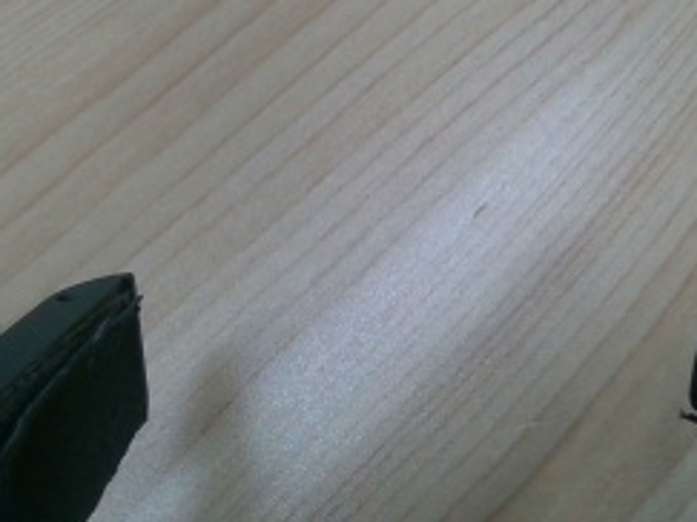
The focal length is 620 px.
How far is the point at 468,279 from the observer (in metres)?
0.13

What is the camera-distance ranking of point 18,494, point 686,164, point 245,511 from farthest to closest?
point 686,164
point 245,511
point 18,494

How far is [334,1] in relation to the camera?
0.498ft

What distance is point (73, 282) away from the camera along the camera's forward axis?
0.13 meters

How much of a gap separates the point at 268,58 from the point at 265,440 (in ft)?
0.28

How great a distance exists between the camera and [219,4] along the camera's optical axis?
153 millimetres

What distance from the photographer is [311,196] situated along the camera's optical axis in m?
0.13

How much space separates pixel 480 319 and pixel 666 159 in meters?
0.06

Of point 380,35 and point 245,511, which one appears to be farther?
point 380,35

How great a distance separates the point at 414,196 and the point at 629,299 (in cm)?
4.8

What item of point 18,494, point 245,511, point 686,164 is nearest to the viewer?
point 18,494

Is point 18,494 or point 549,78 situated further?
point 549,78

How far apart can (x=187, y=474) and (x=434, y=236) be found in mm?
67

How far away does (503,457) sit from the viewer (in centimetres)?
11.5

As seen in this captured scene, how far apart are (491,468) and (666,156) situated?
7.7 centimetres

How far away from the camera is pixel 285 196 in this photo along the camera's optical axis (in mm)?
135

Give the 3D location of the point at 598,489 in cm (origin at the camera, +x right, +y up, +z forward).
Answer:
(4.5, -4.1, 11.2)

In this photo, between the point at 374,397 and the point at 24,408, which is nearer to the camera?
the point at 24,408

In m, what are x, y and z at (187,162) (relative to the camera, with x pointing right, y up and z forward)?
(-0.036, 0.022, 0.138)

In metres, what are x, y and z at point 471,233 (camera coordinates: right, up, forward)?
(0.026, 0.006, 0.130)

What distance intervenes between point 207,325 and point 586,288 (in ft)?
0.25

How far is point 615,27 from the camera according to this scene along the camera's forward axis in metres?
0.15

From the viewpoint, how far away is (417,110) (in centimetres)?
14.1
